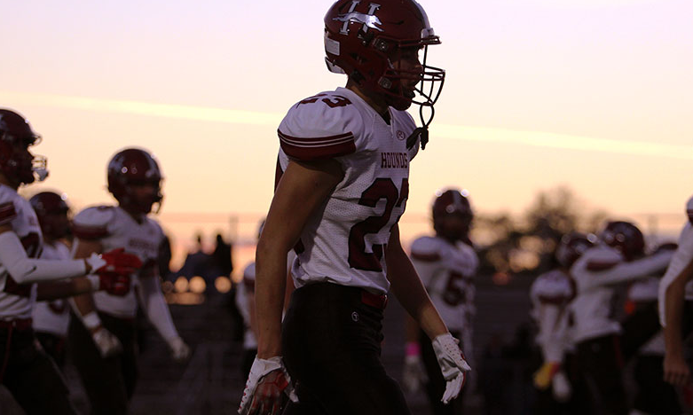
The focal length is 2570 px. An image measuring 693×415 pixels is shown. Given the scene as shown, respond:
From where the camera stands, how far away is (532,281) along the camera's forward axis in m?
44.3

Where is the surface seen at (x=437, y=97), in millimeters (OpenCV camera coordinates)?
(298, -361, 8452)

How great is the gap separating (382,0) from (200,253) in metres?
31.6

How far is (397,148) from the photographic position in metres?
8.36

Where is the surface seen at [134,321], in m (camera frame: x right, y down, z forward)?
(-1.25, 0.67, 15.16)

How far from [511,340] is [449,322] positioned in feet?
82.6

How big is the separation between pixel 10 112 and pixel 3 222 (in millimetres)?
1171

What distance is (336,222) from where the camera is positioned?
26.6 ft

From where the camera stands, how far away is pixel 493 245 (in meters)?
45.5

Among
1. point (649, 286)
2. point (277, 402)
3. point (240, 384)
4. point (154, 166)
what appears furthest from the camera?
point (240, 384)

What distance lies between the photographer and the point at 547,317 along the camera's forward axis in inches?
813

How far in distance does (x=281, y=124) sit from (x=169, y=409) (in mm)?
30097

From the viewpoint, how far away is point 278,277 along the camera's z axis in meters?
7.74

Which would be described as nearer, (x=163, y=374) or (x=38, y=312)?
(x=38, y=312)

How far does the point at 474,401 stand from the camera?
118 feet

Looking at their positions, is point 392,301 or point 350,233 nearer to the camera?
point 350,233

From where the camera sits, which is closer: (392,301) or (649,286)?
(649,286)

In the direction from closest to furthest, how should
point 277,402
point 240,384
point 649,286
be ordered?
point 277,402 < point 649,286 < point 240,384

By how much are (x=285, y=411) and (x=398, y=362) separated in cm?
3128

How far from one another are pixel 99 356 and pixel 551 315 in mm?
7033

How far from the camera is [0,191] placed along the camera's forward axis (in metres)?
11.9

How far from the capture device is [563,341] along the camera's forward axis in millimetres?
20450

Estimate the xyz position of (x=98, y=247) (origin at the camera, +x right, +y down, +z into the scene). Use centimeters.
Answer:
(-143, 23, 1477)
